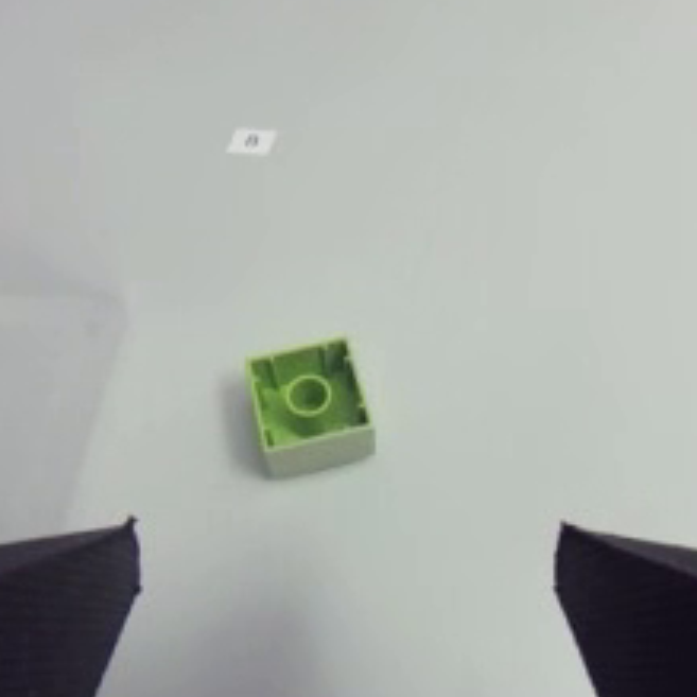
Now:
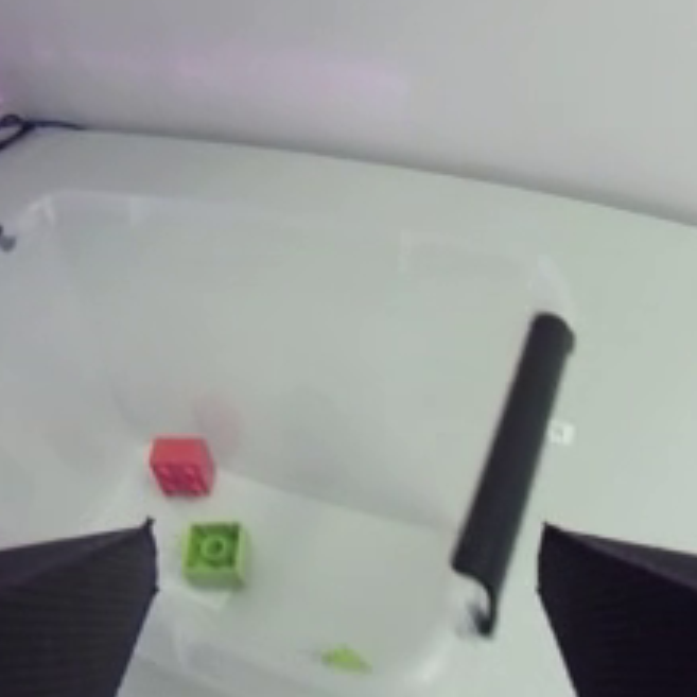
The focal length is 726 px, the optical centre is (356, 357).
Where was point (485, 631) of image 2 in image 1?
out of view
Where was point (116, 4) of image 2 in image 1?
out of view
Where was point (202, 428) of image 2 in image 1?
out of view
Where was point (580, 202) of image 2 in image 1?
out of view
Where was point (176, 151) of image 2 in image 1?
out of view
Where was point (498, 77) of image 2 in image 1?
out of view
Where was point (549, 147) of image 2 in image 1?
out of view
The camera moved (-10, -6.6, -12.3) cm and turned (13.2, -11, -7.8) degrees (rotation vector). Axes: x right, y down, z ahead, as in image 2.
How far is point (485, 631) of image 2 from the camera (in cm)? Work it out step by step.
Same point in image 1: out of view, so can't triangulate
Estimated depth ≈ 18.5 cm
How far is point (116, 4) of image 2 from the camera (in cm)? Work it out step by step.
Same point in image 1: out of view, so can't triangulate
Estimated depth ≈ 71.0 cm
